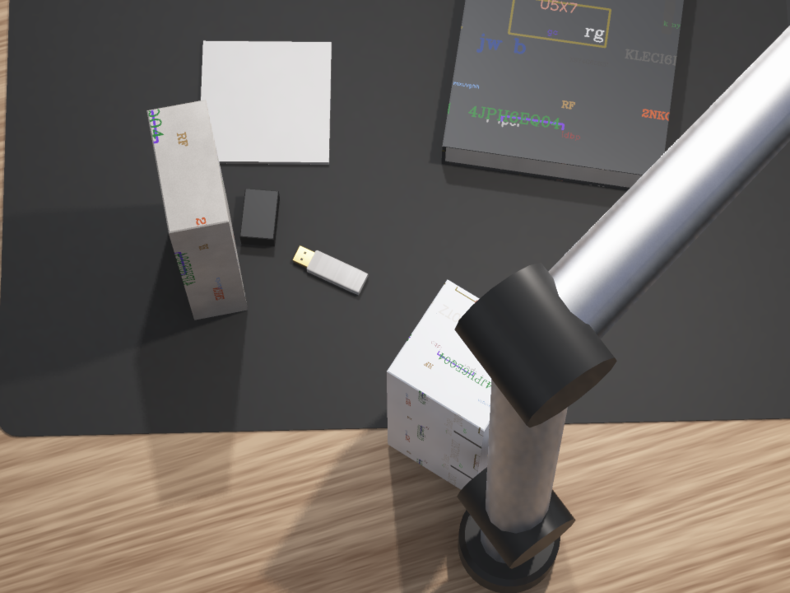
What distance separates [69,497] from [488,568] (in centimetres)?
29.5

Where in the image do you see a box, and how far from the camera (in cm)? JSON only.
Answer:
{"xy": [440, 394], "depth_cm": 137.6}

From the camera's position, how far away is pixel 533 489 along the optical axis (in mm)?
1275

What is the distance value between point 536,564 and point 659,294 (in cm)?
22.2

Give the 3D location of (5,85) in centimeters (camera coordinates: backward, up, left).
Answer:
(-164.5, 15.4, 28.5)

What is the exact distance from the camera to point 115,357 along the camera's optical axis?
62.23 inches

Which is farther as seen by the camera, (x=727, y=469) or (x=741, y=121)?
(x=727, y=469)

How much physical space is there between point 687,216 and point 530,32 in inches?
22.74

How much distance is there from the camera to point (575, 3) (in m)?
1.623

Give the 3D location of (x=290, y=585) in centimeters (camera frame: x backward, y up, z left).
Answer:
(-153.4, -19.7, 7.1)

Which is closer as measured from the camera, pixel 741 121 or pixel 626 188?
pixel 741 121

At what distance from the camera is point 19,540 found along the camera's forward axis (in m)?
1.544

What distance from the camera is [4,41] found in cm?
165.5

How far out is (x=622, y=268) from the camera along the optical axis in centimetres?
104.4

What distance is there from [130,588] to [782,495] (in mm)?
452

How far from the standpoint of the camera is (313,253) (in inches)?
62.88

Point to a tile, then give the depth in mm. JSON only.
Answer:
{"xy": [268, 100], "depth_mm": 1633}

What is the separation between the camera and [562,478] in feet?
5.106

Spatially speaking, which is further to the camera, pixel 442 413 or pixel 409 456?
pixel 409 456
